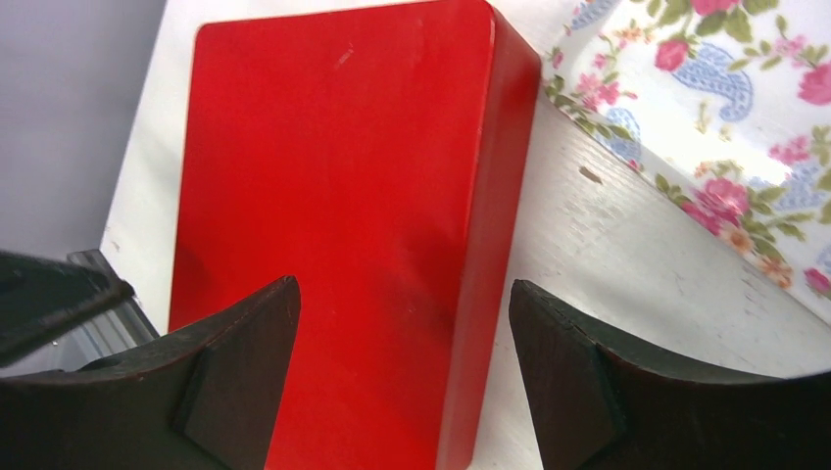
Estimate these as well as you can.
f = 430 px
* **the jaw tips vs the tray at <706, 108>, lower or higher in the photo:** lower
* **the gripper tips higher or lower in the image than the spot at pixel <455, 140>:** lower
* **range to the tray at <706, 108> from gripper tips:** 14.9cm
